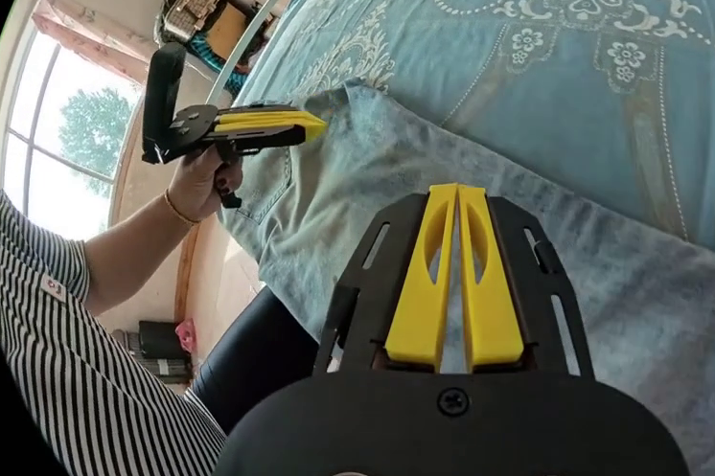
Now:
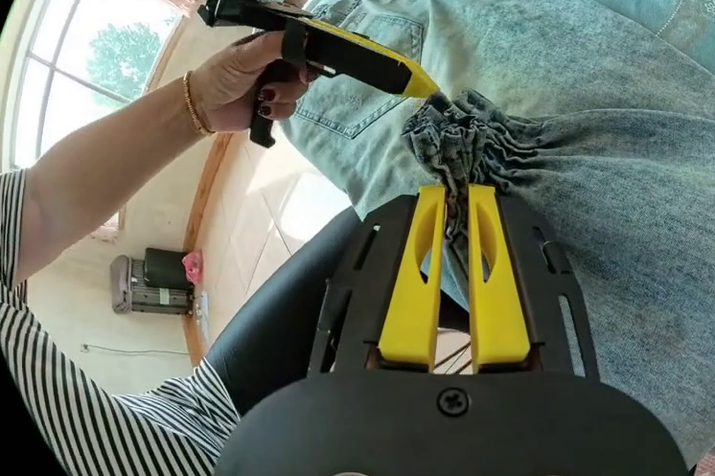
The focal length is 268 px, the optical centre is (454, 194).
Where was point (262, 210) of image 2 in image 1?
[240, 276]
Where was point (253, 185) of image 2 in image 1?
[229, 252]
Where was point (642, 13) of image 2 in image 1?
[447, 89]
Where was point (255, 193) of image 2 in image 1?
[232, 261]
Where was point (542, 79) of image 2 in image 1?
[359, 178]
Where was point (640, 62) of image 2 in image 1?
[423, 149]
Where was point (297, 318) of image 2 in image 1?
[242, 363]
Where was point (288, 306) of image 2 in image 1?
[236, 356]
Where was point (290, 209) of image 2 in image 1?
hidden
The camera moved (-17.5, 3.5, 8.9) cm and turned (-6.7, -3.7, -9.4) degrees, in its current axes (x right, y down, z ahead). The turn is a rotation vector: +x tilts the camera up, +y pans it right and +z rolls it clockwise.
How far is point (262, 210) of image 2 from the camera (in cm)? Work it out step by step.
In image 1: (240, 276)
Lens distortion: too large to triangulate
Depth by eye ≈ 156.3 cm
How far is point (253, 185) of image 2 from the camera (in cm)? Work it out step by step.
In image 1: (229, 252)
Lens distortion: too large to triangulate
Depth by eye ≈ 172.7 cm
